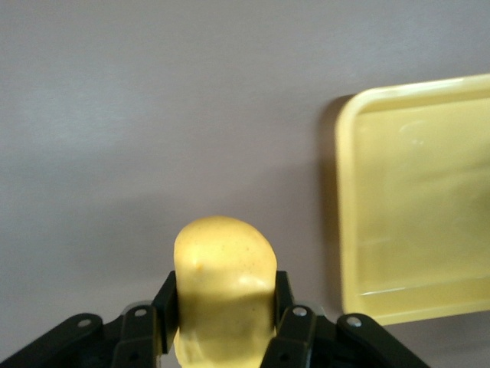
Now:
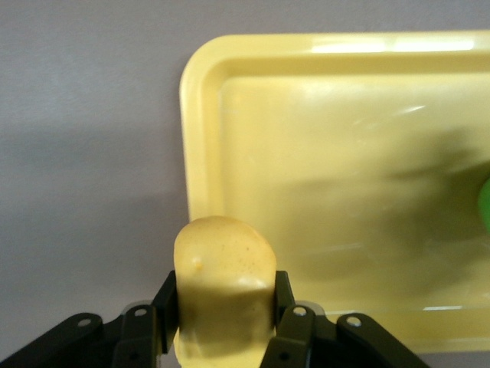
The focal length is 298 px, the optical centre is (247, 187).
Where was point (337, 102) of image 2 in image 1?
[433, 128]
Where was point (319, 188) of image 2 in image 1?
[421, 193]
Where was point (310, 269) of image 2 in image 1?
[415, 257]
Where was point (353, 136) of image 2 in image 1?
[445, 152]
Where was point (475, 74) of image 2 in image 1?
out of view
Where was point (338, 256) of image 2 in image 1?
[436, 244]
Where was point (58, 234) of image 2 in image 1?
hidden
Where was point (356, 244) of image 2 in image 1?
[450, 233]
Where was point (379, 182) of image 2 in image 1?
[466, 184]
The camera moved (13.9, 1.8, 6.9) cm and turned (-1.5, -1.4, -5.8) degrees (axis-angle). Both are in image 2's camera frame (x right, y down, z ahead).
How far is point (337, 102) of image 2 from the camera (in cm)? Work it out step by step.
Match in image 1: (433, 128)
Lens distortion: small
With the camera's turn undone = (433, 128) rotated by (1.5, 1.4, 5.8) degrees = (450, 139)
Parallax in x = 450 - 337 = 113 px
Pixels from centre = 450 - 247 = 203 px
Depth = (focal length × move right - pixels from centre × move ahead) / parallax = (298 × 13.9 - 203 × 6.9) / 113 = (4142.2 - 1400.7) / 113 = 2741.5 / 113 = 24.3 cm
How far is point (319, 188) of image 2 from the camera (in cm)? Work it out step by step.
Match in image 1: (421, 193)
Lens distortion: small
With the camera's turn undone = (421, 193) rotated by (1.5, 1.4, 5.8) degrees = (430, 203)
Parallax in x = 430 - 319 = 111 px
Pixels from centre = 430 - 247 = 183 px
Depth = (focal length × move right - pixels from centre × move ahead) / parallax = (298 × 13.9 - 183 × 6.9) / 111 = (4142.2 - 1262.7) / 111 = 2879.5 / 111 = 25.9 cm
